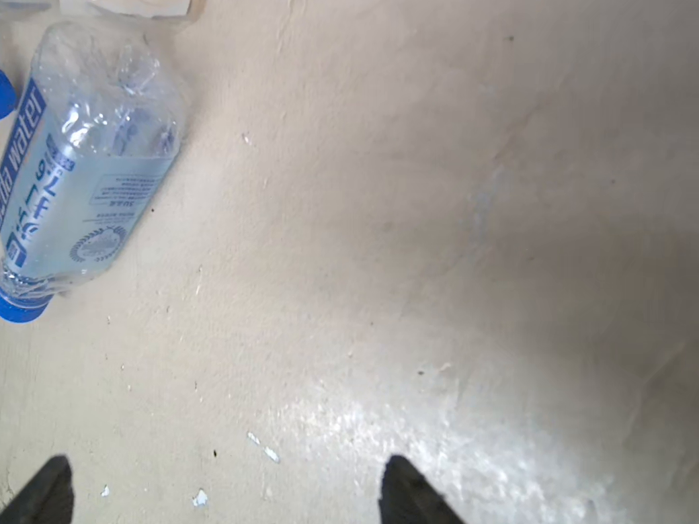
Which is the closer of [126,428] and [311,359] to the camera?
[311,359]

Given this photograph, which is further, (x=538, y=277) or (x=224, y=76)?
(x=224, y=76)

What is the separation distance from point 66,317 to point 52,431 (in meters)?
0.08

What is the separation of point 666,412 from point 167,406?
0.18 m

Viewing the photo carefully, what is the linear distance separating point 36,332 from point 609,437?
11.74 inches

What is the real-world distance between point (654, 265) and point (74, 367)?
26.7 centimetres

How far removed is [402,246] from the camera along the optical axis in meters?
0.15

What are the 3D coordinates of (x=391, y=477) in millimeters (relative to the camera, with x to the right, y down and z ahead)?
(6, 38, 96)

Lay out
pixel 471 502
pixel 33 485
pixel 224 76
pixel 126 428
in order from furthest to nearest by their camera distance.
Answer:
pixel 126 428, pixel 224 76, pixel 471 502, pixel 33 485

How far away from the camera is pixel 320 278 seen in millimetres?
167

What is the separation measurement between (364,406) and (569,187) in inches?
3.40

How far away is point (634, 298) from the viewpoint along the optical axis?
0.13m

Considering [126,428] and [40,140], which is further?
[126,428]

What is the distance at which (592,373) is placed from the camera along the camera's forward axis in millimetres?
136

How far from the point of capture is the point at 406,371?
0.16 metres

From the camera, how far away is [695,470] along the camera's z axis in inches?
5.13

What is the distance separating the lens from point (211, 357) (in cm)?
19.5

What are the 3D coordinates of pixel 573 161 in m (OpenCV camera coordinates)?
(0.053, -0.025, 0.133)

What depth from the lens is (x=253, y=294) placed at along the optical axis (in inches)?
7.14

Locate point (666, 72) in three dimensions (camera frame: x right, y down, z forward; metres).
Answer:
(0.069, -0.041, 0.124)

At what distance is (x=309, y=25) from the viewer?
0.16m

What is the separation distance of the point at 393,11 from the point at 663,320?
10.4 centimetres

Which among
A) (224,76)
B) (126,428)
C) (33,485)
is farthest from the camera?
(126,428)
